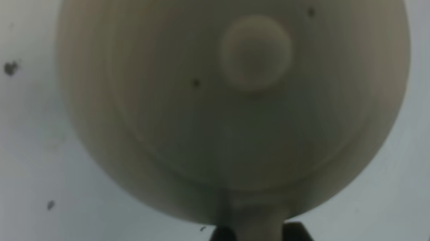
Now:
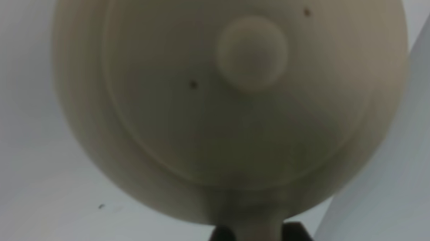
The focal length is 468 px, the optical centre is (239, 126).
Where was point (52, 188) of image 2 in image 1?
[155, 215]
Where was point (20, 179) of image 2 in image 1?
[125, 210]
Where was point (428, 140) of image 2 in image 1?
out of view
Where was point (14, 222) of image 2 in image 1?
out of view
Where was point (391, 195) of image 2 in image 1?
out of view
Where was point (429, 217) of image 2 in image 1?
out of view
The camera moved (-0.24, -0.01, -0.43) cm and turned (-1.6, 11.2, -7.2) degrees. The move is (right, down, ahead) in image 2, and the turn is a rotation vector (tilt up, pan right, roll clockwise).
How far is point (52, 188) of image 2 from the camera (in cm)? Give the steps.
In image 1: (155, 215)
Lens distortion: small
Corrected for the turn = (155, 215) rotated by (1.6, -11.2, 7.2) degrees = (46, 189)
Parallax in x = 46 - 52 = -6 px, too small to triangulate
Depth: about 24.6 cm
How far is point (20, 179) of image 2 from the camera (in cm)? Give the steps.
In image 1: (125, 210)
Lens distortion: small
Corrected for the turn = (125, 210) rotated by (1.6, -11.2, 7.2) degrees = (13, 180)
Parallax in x = 13 - 20 = -7 px, too small to triangulate
Depth: about 22.9 cm
